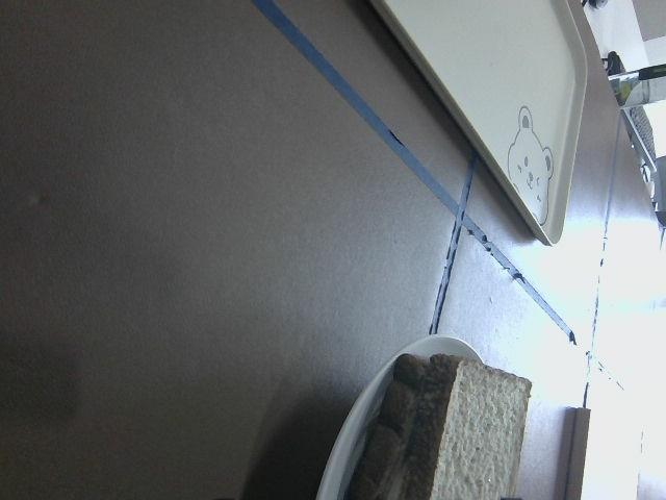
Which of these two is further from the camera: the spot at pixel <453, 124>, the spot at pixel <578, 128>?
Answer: The spot at pixel <578, 128>
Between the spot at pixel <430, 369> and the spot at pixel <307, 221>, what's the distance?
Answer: Approx. 9.8 centimeters
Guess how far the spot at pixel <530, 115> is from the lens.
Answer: Approx. 47.8 centimeters
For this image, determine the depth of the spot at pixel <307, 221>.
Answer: Approx. 25.4 centimeters
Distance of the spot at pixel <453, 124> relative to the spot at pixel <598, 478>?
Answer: Approx. 51.9 centimeters
